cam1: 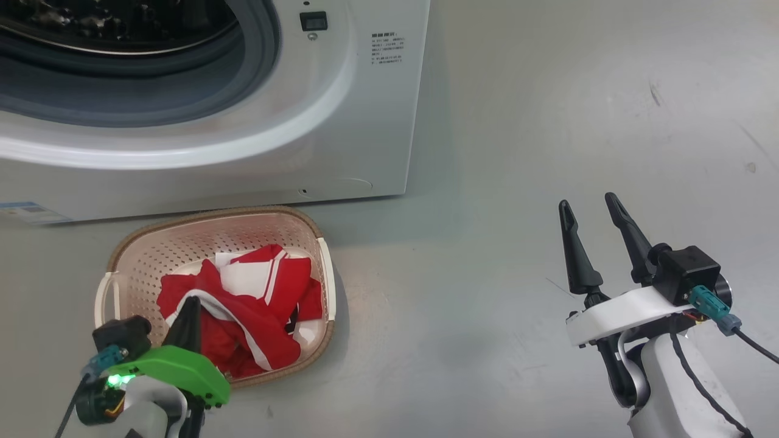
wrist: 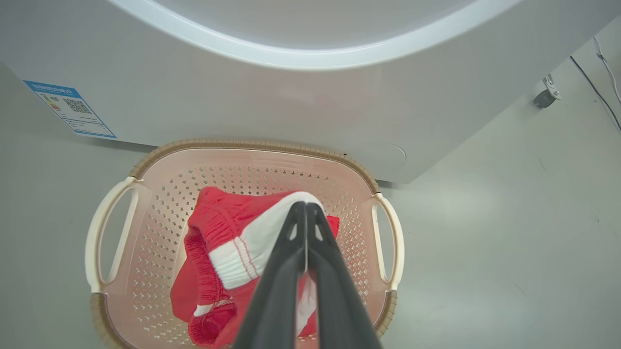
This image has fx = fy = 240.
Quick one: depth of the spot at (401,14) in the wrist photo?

194 millimetres.

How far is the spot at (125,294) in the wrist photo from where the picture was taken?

216 millimetres.

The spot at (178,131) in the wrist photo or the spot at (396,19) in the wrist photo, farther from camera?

The spot at (178,131) in the wrist photo.

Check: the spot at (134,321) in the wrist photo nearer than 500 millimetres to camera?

Yes.

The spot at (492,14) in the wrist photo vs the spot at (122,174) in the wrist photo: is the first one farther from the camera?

No.

